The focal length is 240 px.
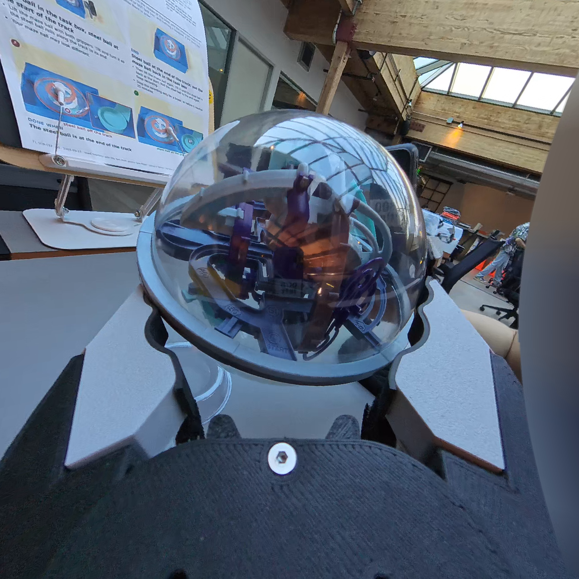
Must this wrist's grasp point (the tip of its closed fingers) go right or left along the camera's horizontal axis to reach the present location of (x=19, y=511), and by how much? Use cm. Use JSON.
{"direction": "left", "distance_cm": 5.1}

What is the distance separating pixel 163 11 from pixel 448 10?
4.814 metres

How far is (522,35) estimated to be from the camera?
2880mm

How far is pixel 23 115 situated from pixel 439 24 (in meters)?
5.030

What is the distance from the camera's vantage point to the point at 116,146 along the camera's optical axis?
37.9 centimetres

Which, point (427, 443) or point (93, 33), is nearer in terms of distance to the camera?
point (427, 443)

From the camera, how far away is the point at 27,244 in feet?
1.227

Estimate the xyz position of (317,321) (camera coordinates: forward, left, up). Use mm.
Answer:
(100, -11, -13)

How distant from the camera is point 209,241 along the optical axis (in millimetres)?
103

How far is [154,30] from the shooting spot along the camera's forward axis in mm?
389

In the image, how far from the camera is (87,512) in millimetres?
46

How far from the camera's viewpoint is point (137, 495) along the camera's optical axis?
0.045 meters

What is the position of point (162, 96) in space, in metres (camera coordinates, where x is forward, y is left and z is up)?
(0.417, 0.219, 0.330)

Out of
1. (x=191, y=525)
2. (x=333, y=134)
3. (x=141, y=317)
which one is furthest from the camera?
(x=333, y=134)

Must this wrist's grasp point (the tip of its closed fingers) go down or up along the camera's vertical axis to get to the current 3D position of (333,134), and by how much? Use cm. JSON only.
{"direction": "up", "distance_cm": 5.9}

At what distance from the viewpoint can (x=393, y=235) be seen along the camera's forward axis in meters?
0.109

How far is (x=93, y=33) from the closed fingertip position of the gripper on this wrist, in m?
0.467

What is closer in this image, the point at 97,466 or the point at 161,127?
the point at 97,466

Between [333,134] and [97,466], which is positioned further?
[333,134]

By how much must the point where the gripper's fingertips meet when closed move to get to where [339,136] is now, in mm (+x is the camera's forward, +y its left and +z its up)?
(-37, -25, 59)

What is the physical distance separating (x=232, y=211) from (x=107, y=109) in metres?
0.432

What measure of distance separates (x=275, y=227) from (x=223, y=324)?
4.5 cm

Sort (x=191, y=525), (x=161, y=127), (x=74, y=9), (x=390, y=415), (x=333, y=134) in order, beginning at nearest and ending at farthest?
(x=191, y=525) < (x=390, y=415) < (x=333, y=134) < (x=74, y=9) < (x=161, y=127)

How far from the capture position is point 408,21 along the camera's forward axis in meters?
3.418

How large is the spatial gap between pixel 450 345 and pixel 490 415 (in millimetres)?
24

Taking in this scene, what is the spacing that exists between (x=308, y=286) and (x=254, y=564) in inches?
3.03

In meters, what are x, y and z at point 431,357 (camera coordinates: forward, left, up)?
(0.077, -0.045, -0.021)
